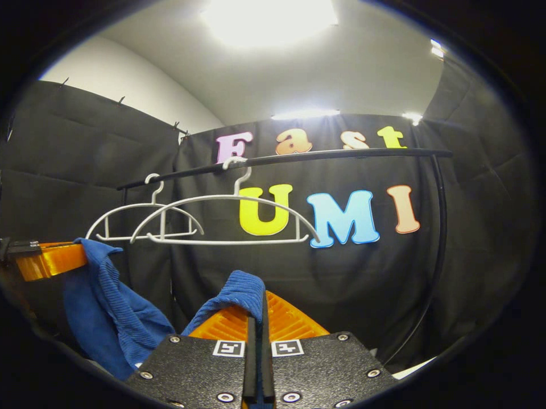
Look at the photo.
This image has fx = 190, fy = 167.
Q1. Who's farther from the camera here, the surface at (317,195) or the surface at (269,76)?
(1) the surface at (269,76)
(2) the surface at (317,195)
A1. (1) the surface at (269,76)

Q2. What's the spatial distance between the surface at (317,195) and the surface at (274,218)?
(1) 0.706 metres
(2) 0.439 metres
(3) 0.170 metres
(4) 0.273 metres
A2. (4) 0.273 metres

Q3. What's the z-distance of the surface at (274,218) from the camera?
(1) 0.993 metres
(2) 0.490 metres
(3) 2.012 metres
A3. (1) 0.993 metres

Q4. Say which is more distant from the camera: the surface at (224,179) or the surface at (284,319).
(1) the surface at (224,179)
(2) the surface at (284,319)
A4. (1) the surface at (224,179)

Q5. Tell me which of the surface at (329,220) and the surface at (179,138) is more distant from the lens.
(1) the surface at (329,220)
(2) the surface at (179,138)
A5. (2) the surface at (179,138)

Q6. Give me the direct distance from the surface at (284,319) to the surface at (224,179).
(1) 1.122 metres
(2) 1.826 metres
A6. (1) 1.122 metres

